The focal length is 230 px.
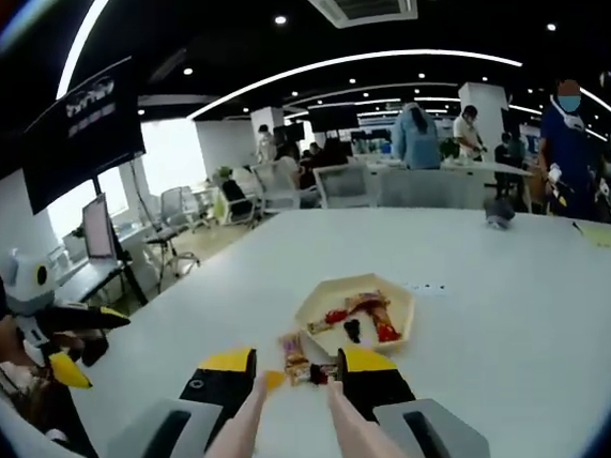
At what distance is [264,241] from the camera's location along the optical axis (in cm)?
82.5

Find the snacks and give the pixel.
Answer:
[296, 355]

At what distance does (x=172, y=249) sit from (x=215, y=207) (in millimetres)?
1509

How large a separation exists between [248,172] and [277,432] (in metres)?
3.39

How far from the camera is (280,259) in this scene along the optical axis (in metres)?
0.66

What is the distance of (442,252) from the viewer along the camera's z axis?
538 mm

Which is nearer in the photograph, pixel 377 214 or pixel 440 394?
pixel 440 394

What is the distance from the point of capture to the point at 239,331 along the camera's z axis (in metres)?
0.39

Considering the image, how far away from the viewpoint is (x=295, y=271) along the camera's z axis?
0.58 meters

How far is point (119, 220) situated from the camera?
3.33 metres

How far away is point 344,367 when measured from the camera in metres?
0.08

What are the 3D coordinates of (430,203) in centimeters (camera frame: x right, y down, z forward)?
(61.1, -13.1, 98.3)

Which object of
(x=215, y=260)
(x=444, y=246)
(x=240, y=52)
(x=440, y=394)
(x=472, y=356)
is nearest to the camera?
(x=440, y=394)

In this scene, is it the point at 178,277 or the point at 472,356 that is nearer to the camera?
the point at 472,356

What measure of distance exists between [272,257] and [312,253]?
4.94 inches

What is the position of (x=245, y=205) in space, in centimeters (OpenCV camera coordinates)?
(-66.1, -26.0, 244.4)

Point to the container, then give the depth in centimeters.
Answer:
[393,300], 39.0 centimeters

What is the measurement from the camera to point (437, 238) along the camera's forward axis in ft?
2.02

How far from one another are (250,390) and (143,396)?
379mm
